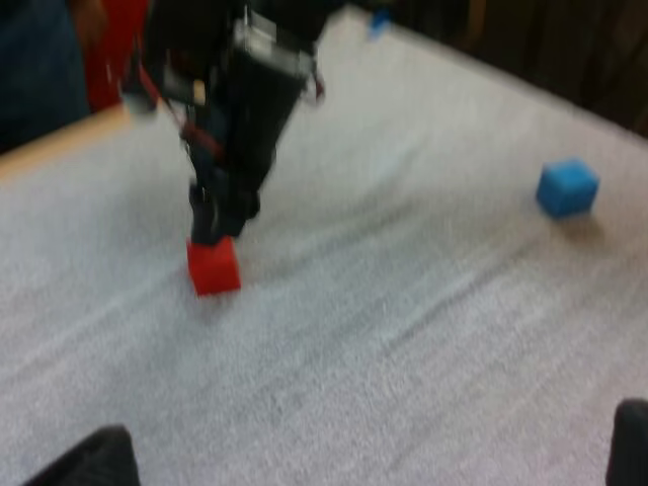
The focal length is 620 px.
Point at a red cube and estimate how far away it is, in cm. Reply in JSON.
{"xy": [214, 269], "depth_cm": 50.6}
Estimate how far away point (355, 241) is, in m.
0.588
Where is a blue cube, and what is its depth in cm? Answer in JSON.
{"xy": [567, 186], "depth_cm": 57.6}
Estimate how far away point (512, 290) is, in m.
0.540
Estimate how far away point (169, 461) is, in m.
0.439
